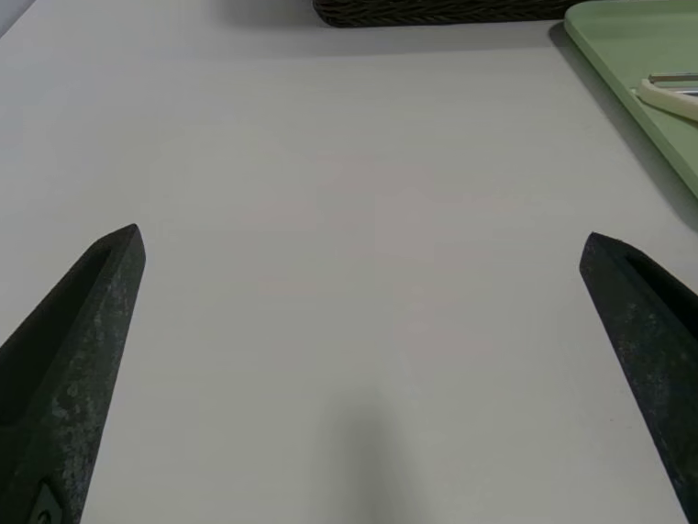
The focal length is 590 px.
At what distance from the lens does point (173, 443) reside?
19.5cm

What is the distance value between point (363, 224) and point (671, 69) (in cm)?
24.6

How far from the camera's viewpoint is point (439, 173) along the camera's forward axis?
30.7 cm

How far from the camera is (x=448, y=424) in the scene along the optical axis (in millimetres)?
200

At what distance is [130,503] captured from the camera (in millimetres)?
180

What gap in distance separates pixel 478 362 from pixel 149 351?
124 millimetres

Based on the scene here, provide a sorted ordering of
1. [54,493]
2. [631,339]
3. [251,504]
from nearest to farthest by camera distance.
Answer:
[54,493] < [631,339] < [251,504]

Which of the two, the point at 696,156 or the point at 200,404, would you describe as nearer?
the point at 200,404

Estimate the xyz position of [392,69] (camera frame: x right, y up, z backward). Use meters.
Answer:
(0.028, 0.128, -0.396)

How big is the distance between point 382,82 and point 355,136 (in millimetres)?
69

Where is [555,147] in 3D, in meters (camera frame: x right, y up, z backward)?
(0.110, 0.062, -0.324)

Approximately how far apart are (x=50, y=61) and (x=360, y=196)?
0.932 ft

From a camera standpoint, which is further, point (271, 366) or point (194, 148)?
point (194, 148)

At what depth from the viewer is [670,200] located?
0.29 m

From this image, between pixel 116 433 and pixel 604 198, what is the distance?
0.783ft

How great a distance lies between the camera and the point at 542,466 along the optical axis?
189 mm

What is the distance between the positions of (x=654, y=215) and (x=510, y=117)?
0.336 ft

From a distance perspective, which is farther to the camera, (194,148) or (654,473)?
(194,148)

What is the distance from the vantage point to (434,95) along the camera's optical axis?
0.37m

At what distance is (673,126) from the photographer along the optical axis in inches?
13.09

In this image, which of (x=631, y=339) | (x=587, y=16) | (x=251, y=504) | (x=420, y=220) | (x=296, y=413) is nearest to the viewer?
(x=631, y=339)

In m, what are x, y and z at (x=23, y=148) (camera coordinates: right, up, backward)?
(-0.191, 0.067, -0.334)

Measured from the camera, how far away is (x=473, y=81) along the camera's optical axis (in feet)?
1.25
